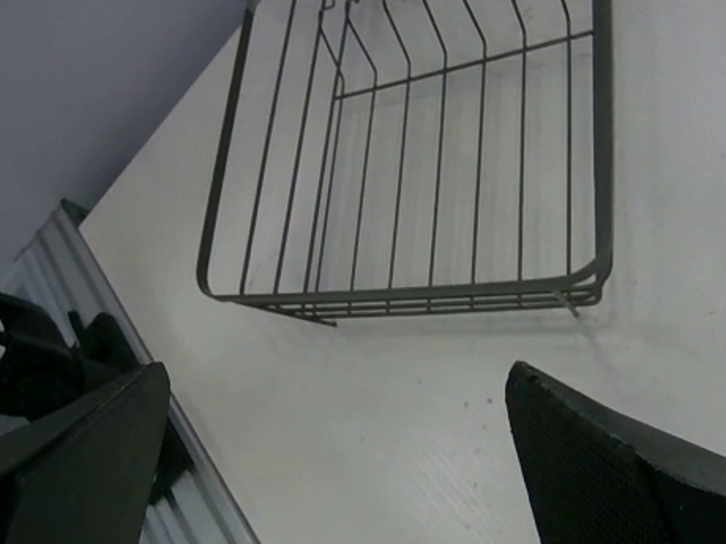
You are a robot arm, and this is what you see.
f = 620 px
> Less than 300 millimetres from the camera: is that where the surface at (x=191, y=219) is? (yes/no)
no
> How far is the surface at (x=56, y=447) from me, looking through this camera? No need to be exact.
Maybe 90 millimetres.
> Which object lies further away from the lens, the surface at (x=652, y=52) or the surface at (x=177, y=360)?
The surface at (x=177, y=360), it's more distant.
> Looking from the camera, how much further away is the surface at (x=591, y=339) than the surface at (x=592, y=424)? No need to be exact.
About 268 millimetres.
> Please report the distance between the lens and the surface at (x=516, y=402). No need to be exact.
Approximately 142 millimetres.
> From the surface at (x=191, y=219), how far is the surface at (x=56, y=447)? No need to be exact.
Close to 519 millimetres.
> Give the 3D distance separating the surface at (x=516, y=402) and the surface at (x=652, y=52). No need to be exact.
Best guess: 360 millimetres.
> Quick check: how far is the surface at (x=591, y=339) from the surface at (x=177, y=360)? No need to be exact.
Around 338 millimetres.
